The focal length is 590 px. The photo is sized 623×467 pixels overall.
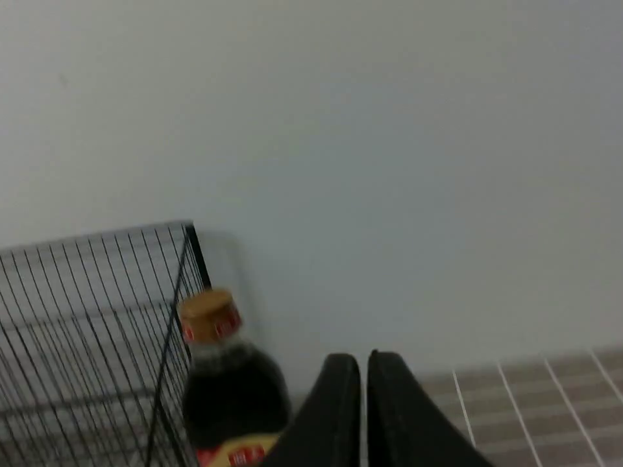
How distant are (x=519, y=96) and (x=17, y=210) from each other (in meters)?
0.47

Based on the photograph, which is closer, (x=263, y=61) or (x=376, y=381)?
(x=376, y=381)

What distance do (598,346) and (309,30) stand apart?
16.89 inches

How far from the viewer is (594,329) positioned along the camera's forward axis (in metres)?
0.59

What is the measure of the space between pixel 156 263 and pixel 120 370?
137 millimetres

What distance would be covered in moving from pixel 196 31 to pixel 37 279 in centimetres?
29.6

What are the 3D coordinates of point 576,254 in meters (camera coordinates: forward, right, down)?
(0.562, 0.258, 0.021)

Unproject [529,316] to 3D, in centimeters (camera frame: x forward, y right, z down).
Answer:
(59.2, 22.3, 8.5)

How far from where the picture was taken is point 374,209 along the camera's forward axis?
1.830ft

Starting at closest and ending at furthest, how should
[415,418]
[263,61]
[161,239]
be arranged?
[415,418] < [263,61] < [161,239]

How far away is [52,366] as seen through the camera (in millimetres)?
644

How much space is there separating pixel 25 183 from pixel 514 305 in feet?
1.59

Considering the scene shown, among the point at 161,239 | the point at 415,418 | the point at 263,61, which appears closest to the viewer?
the point at 415,418

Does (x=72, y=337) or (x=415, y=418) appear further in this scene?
(x=72, y=337)

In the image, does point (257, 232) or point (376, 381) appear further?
point (257, 232)

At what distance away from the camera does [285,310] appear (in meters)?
0.60

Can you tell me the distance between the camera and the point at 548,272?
1.876 ft

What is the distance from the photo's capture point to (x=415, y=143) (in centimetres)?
53.2

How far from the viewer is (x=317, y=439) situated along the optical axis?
82 mm

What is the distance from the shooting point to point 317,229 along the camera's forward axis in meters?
0.57

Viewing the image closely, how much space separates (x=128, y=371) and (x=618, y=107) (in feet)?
1.80

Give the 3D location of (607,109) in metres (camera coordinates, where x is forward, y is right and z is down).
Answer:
(0.508, 0.259, -0.109)

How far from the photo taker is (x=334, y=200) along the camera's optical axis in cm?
55.6
